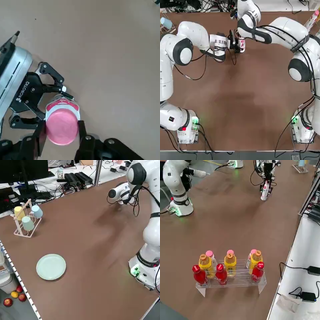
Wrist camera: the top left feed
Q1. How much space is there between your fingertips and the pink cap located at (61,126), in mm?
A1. 17mm

